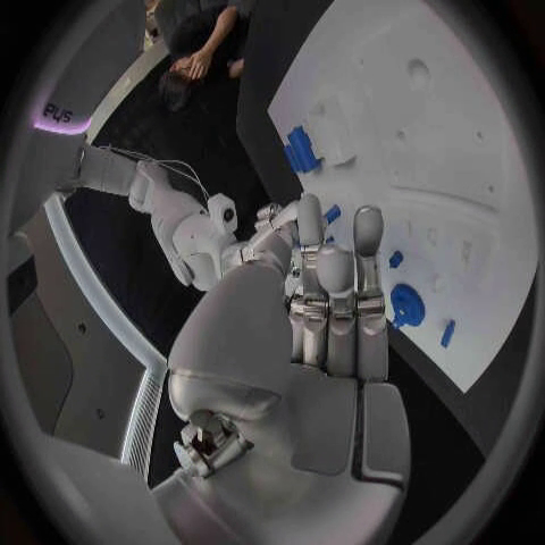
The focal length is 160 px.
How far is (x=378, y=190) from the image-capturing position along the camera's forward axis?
0.480ft

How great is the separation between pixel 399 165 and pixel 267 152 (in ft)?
1.275

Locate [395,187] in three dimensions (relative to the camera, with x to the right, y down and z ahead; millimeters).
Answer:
(126, -70, 123)

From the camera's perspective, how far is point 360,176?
0.161m

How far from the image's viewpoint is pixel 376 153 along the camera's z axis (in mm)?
122

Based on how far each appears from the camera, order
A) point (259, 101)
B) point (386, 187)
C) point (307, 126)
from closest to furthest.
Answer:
point (386, 187)
point (307, 126)
point (259, 101)

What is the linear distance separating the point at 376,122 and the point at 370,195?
0.076m

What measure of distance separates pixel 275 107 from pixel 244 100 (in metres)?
0.178

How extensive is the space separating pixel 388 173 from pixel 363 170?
36 millimetres

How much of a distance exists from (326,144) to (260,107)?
0.737 feet

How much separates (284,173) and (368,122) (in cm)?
30.3

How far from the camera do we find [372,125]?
0.106m

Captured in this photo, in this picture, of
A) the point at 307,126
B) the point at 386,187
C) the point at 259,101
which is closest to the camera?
the point at 386,187

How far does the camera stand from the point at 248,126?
412mm

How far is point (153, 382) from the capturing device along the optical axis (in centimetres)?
123.3

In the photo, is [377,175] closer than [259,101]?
Yes

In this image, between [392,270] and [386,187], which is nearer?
[386,187]

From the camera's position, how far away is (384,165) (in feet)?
0.397

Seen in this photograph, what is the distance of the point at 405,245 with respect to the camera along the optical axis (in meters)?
0.147

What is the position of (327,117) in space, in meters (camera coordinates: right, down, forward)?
(0.063, -0.147, 0.144)

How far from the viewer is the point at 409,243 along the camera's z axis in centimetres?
14.0

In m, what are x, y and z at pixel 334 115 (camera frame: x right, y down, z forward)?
(0.068, -0.143, 0.135)

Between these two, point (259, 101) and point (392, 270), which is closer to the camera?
point (392, 270)
